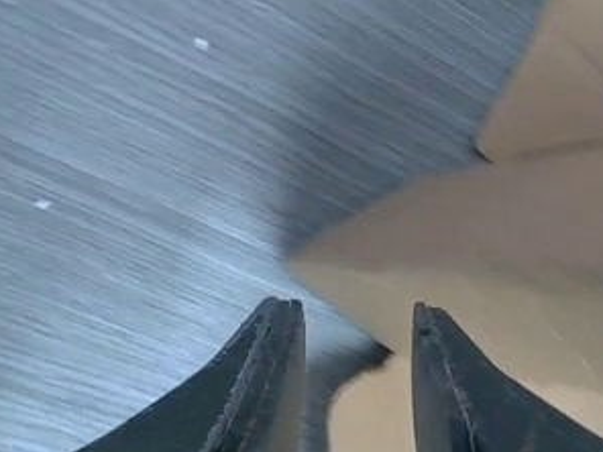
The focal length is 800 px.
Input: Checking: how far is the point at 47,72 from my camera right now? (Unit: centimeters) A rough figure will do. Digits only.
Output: 25
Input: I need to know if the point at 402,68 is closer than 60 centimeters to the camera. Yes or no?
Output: yes
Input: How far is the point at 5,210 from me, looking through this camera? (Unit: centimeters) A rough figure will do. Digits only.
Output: 25
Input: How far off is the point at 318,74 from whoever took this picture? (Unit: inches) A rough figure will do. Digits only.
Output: 11
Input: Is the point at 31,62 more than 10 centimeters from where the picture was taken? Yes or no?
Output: yes
